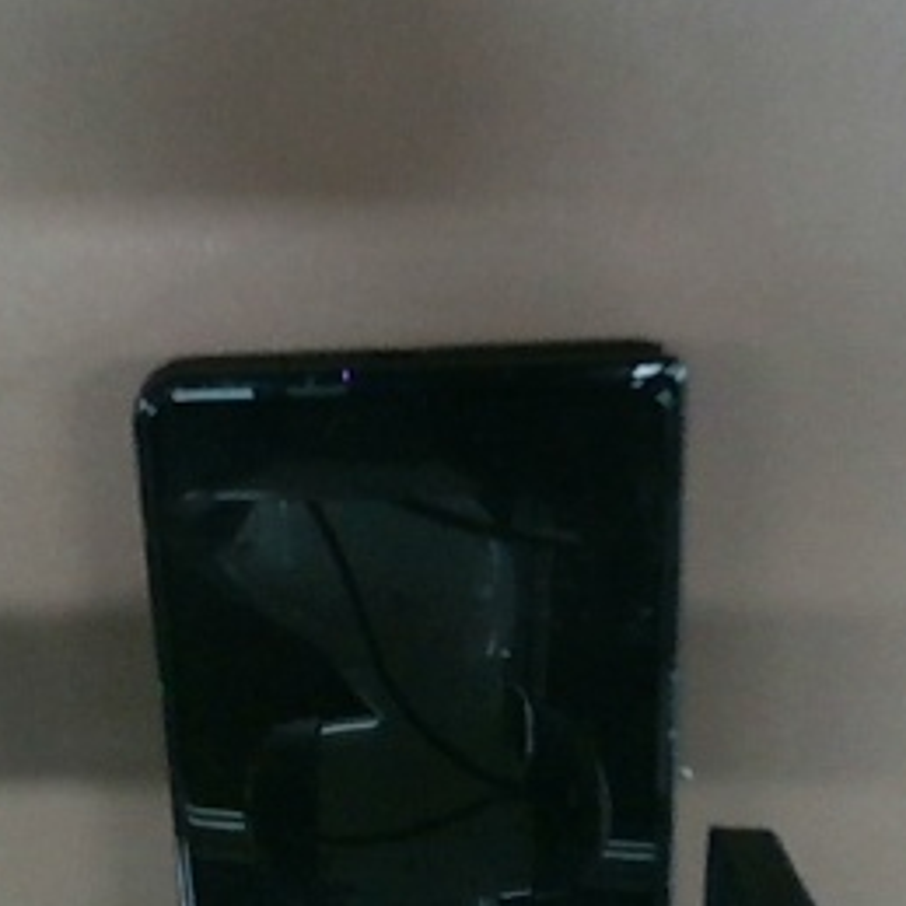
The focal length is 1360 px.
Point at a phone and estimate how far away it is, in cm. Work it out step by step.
Pixel: (411, 543)
Edges: (169, 769), (673, 769)
Apparent size = 673 - 169 = 504 px
Physical size: about 6.9 cm
Distance = focal length * physical size / apparent size = 1360 * 6.9 / 504 = 18.6 cm
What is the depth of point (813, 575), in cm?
19.2
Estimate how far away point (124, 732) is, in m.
0.198
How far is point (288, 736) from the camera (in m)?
0.184
